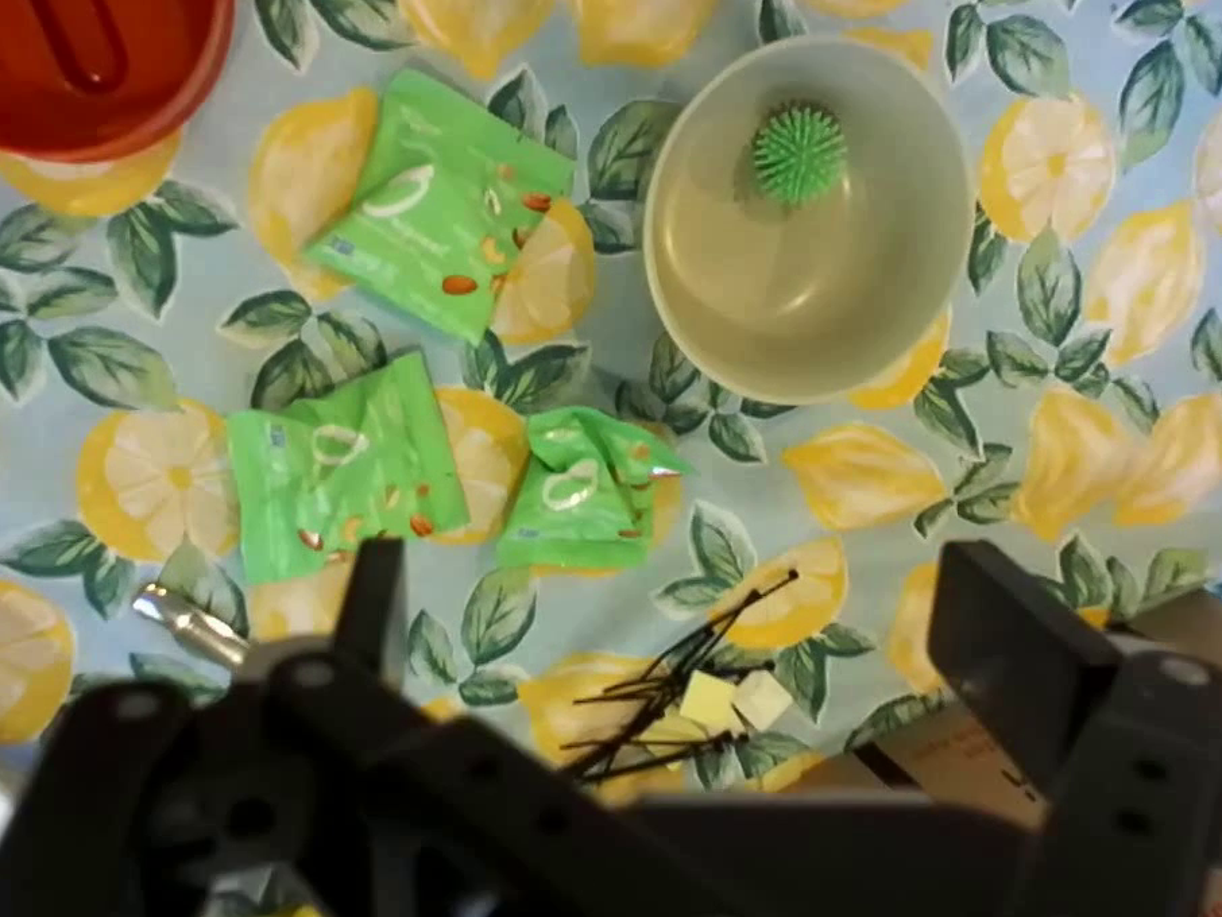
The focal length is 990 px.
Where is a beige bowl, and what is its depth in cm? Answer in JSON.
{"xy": [782, 309], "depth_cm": 46.5}
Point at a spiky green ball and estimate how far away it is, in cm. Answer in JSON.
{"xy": [800, 154], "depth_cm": 42.0}
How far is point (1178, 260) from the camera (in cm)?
51.5
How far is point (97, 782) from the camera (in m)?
0.10
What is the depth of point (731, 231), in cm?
45.2
